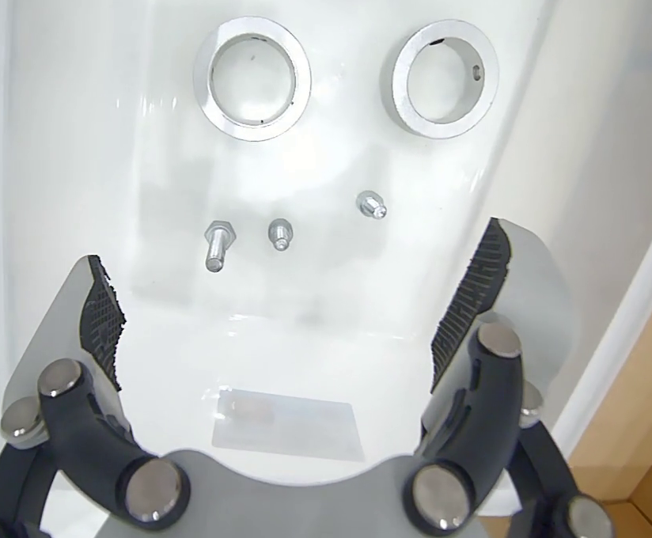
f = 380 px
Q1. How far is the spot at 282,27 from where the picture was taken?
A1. 146 mm.

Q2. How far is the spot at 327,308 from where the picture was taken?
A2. 220 mm.

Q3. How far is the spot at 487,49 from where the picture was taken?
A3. 159 mm.

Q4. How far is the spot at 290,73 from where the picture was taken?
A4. 165 mm.

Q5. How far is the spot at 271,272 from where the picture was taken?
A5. 206 mm.

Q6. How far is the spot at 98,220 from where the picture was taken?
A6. 180 mm.

